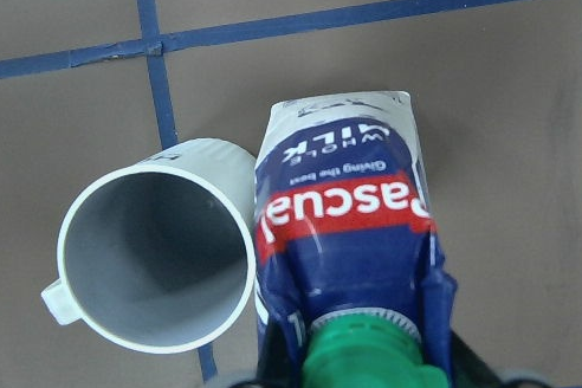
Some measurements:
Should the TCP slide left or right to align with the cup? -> left
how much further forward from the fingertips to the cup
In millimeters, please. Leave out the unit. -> 147
